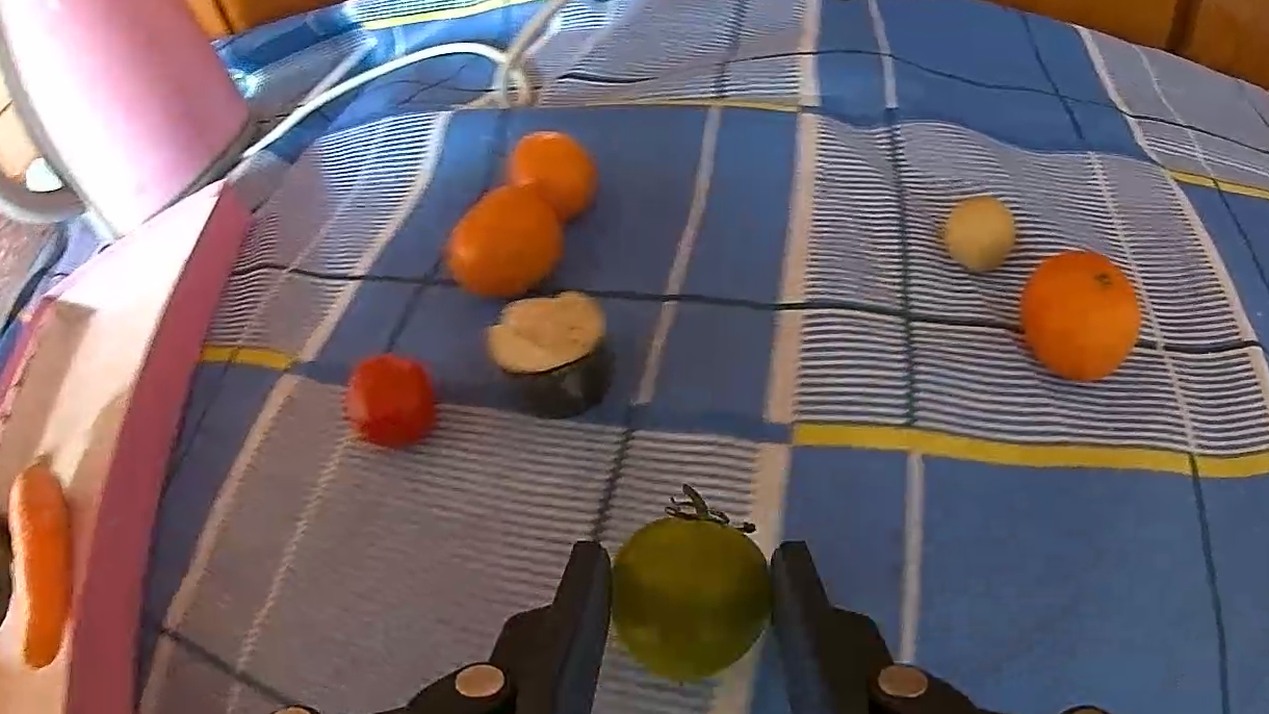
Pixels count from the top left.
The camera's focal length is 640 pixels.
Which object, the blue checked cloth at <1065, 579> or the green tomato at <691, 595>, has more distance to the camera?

The blue checked cloth.

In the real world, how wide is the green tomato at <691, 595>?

Approx. 3.6 cm.

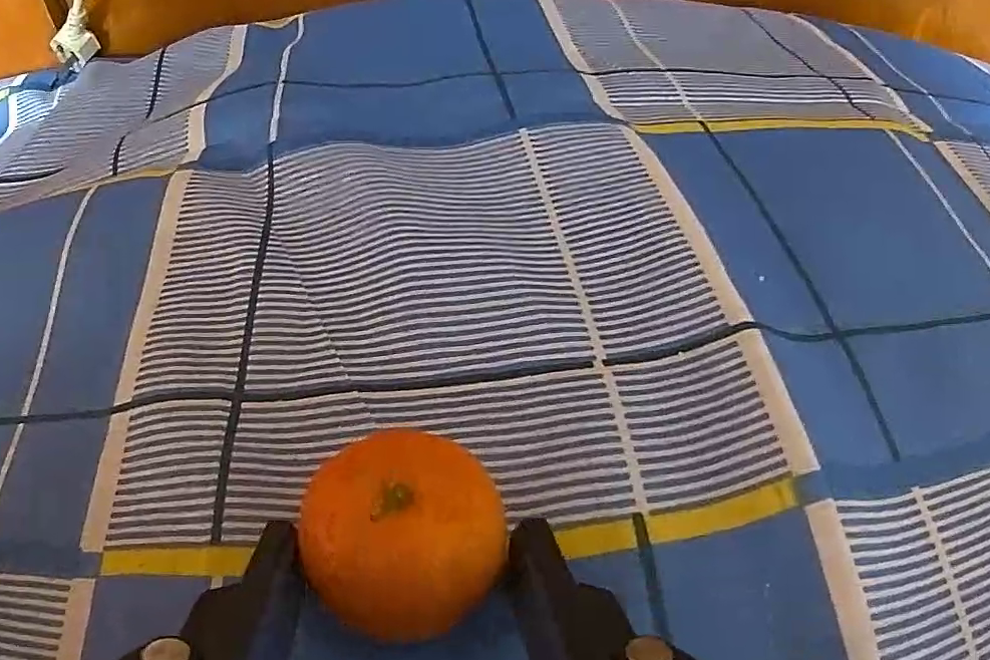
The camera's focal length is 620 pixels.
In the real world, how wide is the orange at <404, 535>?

Approx. 3.9 cm.

